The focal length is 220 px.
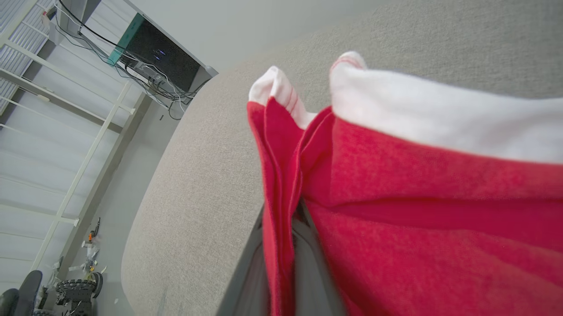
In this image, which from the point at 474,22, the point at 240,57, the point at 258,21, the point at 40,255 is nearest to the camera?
the point at 474,22

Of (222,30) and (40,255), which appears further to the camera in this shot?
(40,255)

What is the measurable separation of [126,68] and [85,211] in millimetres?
1259

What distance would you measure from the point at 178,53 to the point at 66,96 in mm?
1082

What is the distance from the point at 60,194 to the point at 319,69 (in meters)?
2.33

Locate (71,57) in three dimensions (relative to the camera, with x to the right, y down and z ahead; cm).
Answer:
(-162.7, -92.6, 160.2)

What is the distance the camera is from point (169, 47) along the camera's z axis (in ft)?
4.30

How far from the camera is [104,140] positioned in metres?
1.81

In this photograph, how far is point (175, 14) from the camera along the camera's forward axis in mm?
640

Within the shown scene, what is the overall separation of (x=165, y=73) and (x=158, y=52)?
0.400 ft

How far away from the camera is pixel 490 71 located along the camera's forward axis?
0.15 meters

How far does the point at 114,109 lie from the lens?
181.2 centimetres

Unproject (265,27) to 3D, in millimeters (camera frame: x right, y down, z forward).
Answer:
(-43, -433, 622)

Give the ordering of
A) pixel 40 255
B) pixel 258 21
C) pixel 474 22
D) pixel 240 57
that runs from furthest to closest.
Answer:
pixel 40 255, pixel 240 57, pixel 258 21, pixel 474 22

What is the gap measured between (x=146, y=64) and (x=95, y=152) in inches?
41.45

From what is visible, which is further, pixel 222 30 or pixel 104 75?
pixel 104 75

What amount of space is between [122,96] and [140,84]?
0.66m

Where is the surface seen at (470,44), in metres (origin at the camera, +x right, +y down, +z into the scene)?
(0.148, -0.103, 0.160)

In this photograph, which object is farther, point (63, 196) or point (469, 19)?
point (63, 196)

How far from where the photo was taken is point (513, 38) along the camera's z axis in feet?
0.47

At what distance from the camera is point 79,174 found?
173.2cm

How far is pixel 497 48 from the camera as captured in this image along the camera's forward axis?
0.486 feet

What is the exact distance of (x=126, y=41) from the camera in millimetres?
1159
